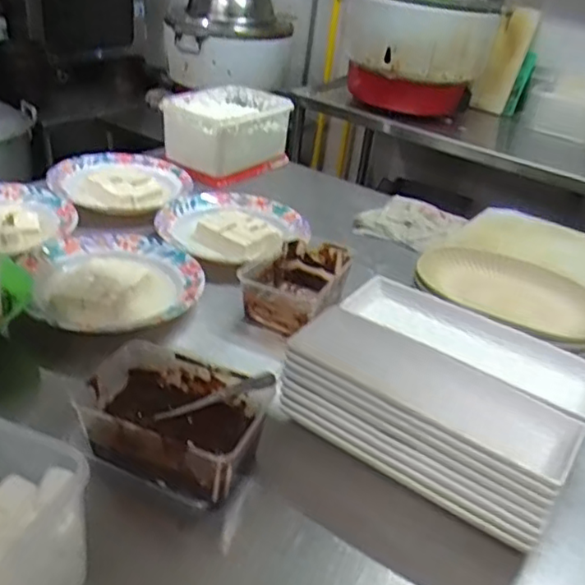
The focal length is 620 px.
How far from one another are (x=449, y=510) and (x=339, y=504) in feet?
0.391

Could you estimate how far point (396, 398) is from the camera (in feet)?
1.899

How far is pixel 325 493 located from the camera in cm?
66.7

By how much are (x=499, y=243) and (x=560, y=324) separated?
0.368 metres

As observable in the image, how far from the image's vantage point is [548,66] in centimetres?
213.7

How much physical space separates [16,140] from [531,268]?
180.3cm

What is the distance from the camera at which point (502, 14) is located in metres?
1.940

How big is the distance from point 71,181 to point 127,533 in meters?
0.753

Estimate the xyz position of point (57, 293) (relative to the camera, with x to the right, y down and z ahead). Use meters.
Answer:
(-0.305, 0.002, 0.811)

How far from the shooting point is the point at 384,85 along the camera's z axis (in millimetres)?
2082

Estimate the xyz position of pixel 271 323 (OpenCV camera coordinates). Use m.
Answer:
(-0.028, 0.041, 0.833)

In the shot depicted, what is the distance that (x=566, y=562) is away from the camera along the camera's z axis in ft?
1.859

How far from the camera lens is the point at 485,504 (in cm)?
57.0

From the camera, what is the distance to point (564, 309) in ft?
2.626

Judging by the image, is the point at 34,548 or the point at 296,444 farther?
the point at 296,444

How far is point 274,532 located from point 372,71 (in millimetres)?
1735

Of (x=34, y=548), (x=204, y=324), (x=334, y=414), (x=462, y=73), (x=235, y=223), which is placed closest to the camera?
(x=34, y=548)

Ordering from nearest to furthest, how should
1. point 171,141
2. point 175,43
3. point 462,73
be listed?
point 171,141, point 462,73, point 175,43

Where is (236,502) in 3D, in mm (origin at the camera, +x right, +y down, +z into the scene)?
(-53, 197, 585)

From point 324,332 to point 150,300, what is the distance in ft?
1.063

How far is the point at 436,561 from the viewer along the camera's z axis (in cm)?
61.5

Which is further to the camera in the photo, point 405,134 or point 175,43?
point 175,43

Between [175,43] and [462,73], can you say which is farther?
[175,43]
